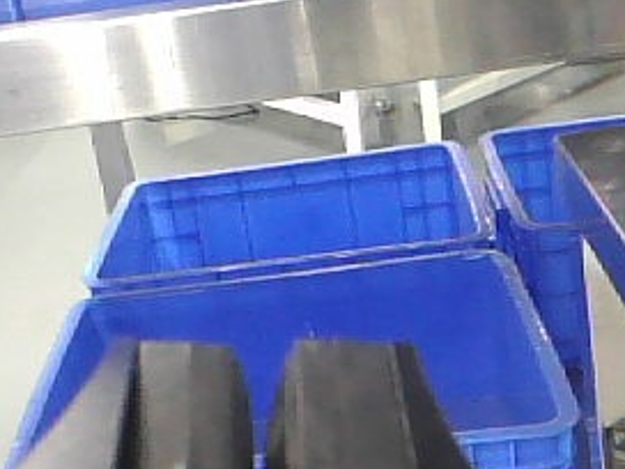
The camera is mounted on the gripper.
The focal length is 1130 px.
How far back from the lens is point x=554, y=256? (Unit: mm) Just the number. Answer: 1156
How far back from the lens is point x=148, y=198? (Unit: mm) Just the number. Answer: 1398
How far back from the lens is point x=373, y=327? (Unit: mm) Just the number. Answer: 1118
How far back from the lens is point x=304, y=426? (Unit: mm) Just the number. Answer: 100
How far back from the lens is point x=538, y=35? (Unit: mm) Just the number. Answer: 633
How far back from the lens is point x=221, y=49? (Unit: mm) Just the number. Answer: 633
